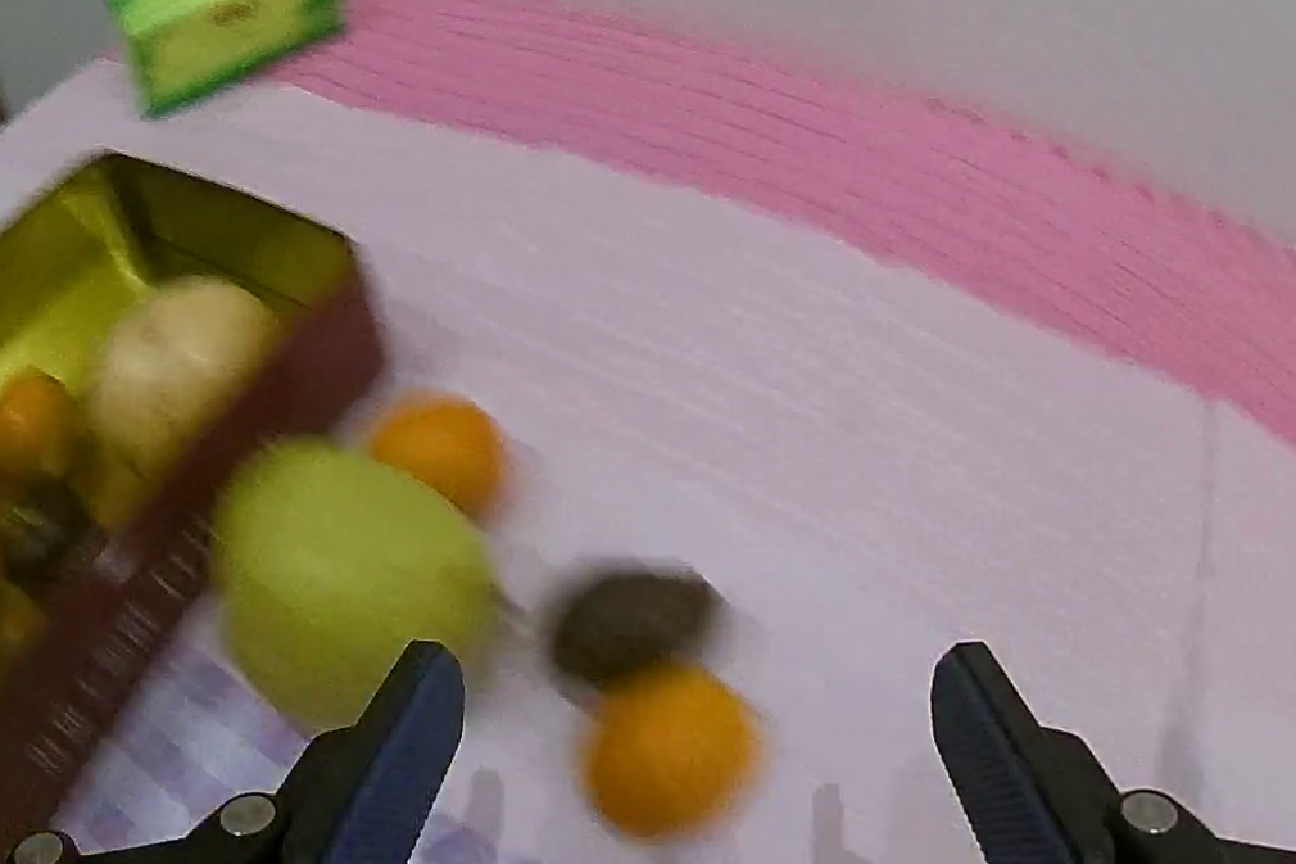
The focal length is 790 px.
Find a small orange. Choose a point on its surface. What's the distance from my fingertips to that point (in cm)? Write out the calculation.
Where the fingertips would meet: at (699, 666), depth ≈ 12.9 cm
Small orange: at (670, 755), depth ≈ 15.5 cm
Ahead = object depth − fingertip depth = 15.5 − 12.9 = 2.6 cm
Right of the fingertips ≈ -0.6 cm
Down from the fingertips ≈ 2.7 cm
Straight-line distance = √(ahead² + right² + down²) = √(2.6² + (-0.6)² + 2.7²) = 3.8 cm
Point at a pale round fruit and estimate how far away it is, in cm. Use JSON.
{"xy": [341, 564], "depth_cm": 14.1}
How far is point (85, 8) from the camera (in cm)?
55.8
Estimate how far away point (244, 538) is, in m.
0.14
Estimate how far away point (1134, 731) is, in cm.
19.2
